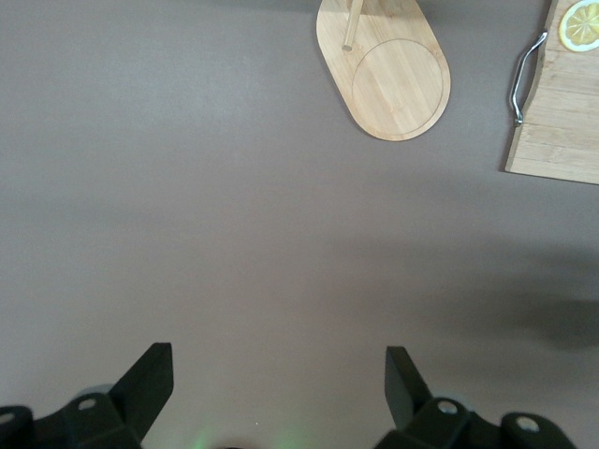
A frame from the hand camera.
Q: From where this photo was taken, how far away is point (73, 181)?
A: 21.6in
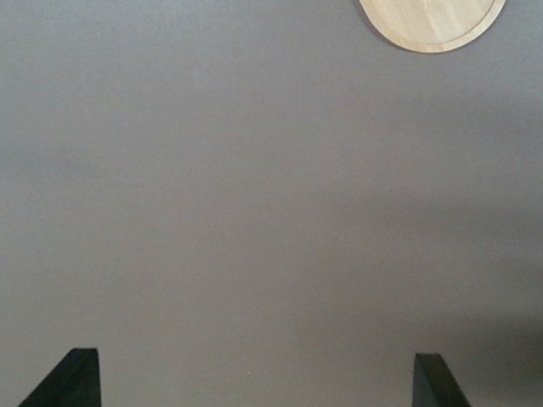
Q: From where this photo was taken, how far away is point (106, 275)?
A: 23.6in
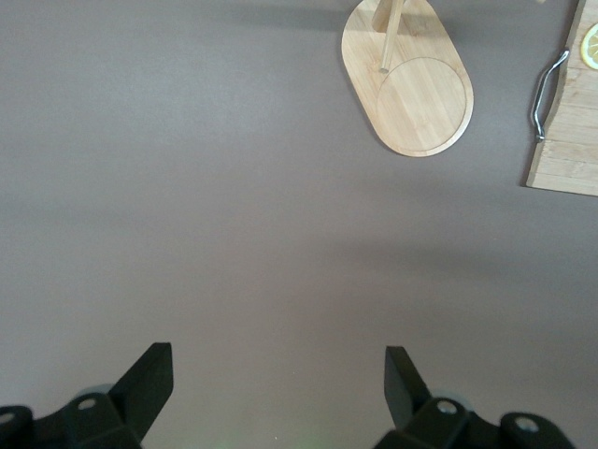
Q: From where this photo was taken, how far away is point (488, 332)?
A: 22.5in
